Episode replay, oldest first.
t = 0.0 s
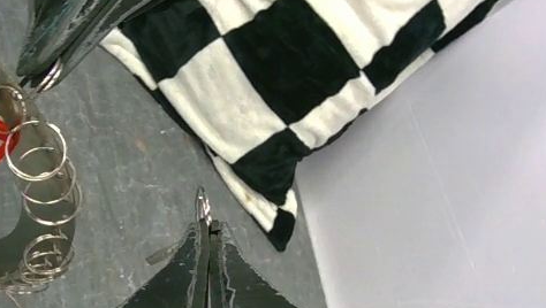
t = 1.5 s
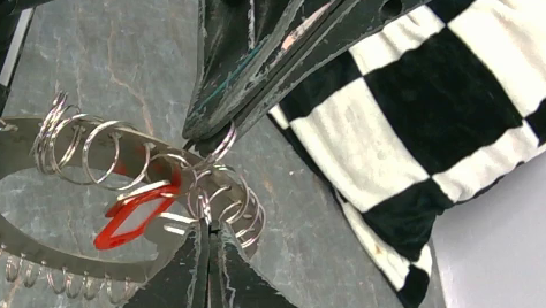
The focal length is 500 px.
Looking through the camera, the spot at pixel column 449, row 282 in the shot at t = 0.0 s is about 77.0 cm away.
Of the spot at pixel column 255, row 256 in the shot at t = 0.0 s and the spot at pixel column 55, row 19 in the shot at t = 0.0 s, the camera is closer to the spot at pixel column 55, row 19 in the shot at t = 0.0 s.
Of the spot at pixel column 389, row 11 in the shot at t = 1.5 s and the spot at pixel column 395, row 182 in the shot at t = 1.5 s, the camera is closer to the spot at pixel column 389, row 11 in the shot at t = 1.5 s.
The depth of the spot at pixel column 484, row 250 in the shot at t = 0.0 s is 75.4 cm.
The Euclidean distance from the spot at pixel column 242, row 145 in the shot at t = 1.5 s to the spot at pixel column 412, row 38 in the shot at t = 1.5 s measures 25.4 cm.
